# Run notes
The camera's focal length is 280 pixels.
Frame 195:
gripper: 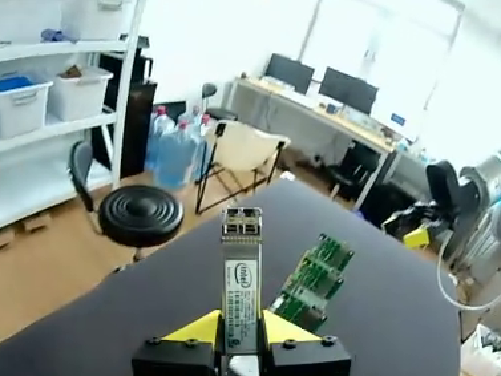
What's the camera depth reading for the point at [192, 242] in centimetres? roughly 53 centimetres
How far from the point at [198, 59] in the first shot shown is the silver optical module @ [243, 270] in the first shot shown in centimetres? roughly 269 centimetres
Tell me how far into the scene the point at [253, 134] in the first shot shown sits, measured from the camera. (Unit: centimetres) roughly 159 centimetres
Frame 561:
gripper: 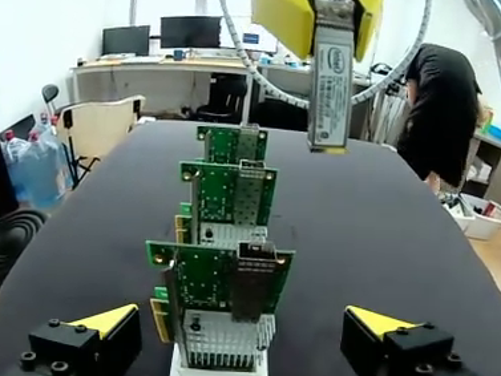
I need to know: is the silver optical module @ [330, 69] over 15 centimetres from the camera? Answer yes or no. no
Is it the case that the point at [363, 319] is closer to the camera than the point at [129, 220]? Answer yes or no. yes
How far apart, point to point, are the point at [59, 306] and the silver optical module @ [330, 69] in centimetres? roughly 30 centimetres
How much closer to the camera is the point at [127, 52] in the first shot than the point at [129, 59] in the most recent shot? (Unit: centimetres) 117 centimetres
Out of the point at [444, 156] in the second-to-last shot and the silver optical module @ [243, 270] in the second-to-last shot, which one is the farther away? the point at [444, 156] in the second-to-last shot
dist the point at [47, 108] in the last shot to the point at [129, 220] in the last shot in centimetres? roughly 252 centimetres
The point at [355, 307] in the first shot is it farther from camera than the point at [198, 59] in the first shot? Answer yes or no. no
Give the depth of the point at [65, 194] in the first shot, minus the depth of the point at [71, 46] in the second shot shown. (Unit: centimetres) -74 centimetres
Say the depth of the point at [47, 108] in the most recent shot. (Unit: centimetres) roughly 201 centimetres
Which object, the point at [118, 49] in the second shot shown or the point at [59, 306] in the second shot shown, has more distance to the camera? the point at [118, 49] in the second shot shown
